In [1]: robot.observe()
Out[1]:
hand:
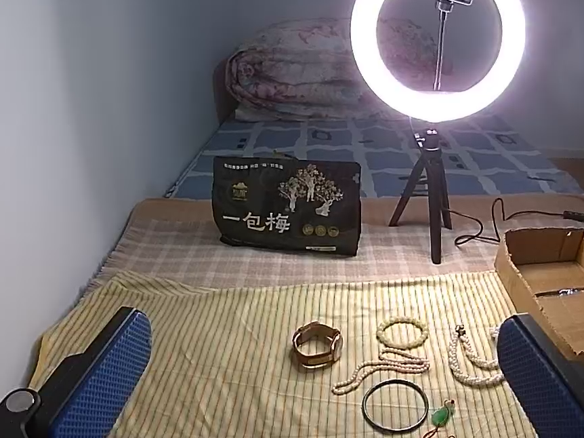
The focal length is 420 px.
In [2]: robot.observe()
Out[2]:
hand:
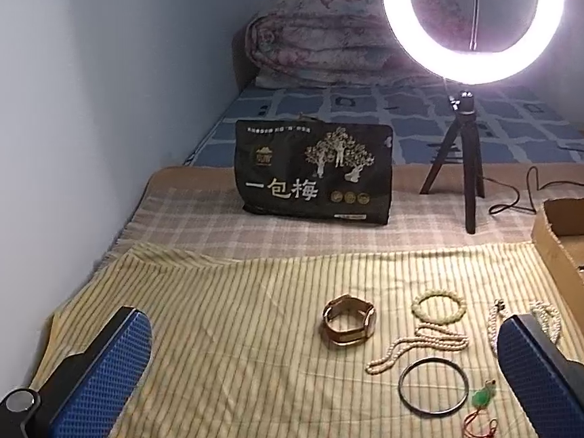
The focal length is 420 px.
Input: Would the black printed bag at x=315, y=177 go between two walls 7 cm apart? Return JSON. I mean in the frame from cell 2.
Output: {"estimate": false}
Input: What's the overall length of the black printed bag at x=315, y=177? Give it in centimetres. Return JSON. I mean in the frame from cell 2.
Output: {"estimate_cm": 24}
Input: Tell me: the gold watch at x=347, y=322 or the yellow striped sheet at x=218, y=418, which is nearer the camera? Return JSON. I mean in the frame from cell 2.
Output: {"estimate": "yellow striped sheet"}
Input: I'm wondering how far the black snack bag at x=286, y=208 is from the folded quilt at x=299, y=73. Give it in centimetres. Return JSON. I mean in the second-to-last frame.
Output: {"estimate_cm": 78}
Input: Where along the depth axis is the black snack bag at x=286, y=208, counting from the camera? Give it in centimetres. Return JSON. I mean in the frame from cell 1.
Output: {"estimate_cm": 65}
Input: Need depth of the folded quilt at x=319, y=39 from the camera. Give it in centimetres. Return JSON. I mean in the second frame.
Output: {"estimate_cm": 125}
